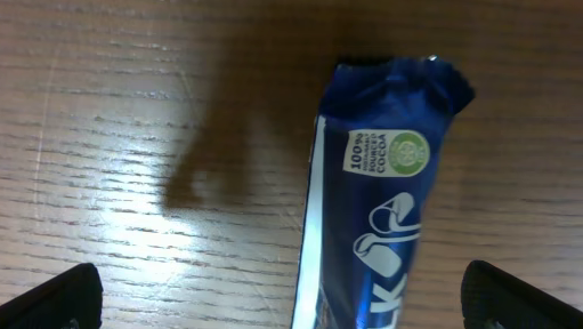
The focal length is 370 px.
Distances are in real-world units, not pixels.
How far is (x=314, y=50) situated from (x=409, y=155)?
0.039 meters

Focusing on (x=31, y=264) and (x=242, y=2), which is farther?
(x=31, y=264)

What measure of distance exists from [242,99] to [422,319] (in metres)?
0.094

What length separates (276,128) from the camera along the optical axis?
107 mm

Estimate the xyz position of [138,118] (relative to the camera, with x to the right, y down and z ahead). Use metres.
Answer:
(-0.045, -0.014, 0.107)

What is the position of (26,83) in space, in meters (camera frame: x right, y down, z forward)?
(-0.078, -0.024, 0.105)

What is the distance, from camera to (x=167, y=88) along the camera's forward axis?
0.105m

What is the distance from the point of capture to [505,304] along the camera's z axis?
0.076 m

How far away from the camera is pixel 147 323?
0.432ft

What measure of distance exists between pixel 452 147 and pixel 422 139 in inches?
1.19

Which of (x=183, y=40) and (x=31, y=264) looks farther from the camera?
(x=31, y=264)

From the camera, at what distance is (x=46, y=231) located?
0.121m

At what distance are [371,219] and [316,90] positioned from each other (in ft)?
0.128

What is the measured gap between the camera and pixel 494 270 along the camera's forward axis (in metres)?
0.087

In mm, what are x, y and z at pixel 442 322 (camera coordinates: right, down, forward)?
(51, 53, 128)

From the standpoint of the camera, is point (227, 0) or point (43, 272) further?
point (43, 272)

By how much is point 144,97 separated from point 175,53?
1.6cm

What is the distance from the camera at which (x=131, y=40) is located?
0.100 m

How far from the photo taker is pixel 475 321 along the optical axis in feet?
0.292

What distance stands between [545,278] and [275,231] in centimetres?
8.7

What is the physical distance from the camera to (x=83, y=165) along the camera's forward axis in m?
0.113
